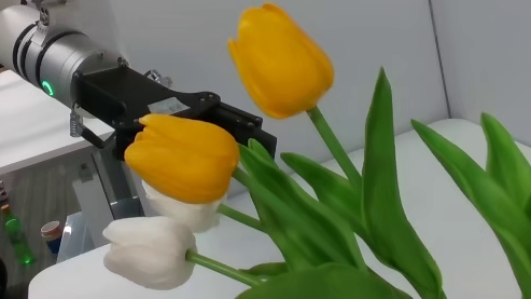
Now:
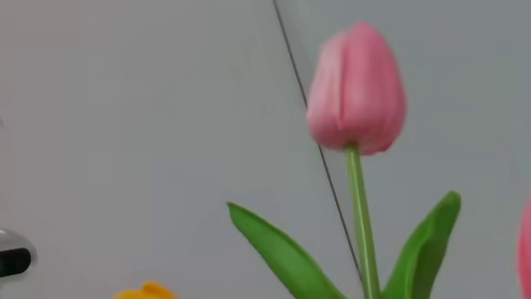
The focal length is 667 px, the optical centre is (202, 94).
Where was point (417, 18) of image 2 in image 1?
out of view
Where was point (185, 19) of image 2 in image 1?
out of view
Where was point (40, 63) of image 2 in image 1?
out of view
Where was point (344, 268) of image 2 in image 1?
[416, 2]
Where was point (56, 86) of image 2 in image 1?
out of view
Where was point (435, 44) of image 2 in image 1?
out of view
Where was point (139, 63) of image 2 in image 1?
out of view
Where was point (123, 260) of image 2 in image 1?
out of view
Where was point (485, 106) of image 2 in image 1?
out of view
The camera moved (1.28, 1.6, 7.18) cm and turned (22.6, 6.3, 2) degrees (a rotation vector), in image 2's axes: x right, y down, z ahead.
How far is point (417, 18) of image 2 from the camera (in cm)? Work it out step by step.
Match in image 1: out of view, so can't triangulate
Estimated depth ≈ 78.3 cm
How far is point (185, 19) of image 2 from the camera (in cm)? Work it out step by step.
Match in image 1: out of view, so can't triangulate
Estimated depth ≈ 74.1 cm
